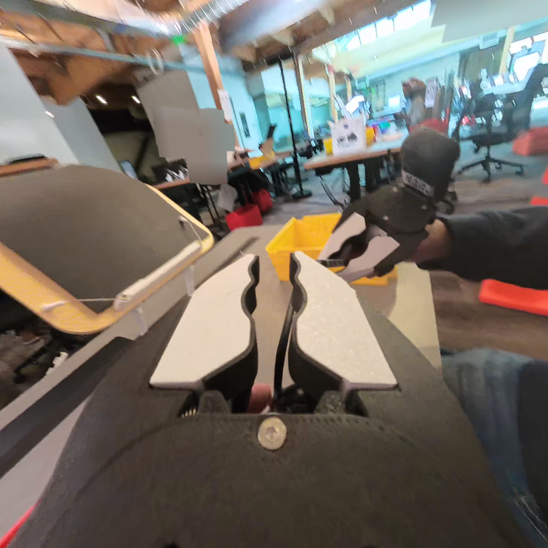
Q: is the surface at column 177, row 239 closer than 100 centimetres to the camera
(yes/no)
A: yes
Q: is the surface at column 20, row 125 closer than 100 centimetres to the camera
(yes/no)
A: no
Q: is the surface at column 537, row 122 closer than 200 centimetres to the camera
(yes/no)
A: no
Q: is the surface at column 33, row 188 closer than 20 centimetres to the camera
(yes/no)
A: no
